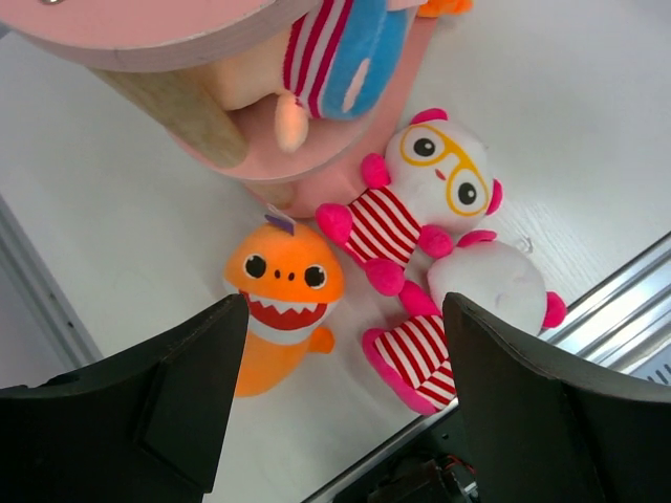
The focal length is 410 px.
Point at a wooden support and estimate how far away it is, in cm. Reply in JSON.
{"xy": [175, 100], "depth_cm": 19.6}
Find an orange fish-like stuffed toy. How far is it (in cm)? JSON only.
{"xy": [285, 269], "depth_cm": 38.2}
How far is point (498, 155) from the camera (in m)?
0.470
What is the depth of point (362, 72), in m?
0.226
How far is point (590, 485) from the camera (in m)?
0.063
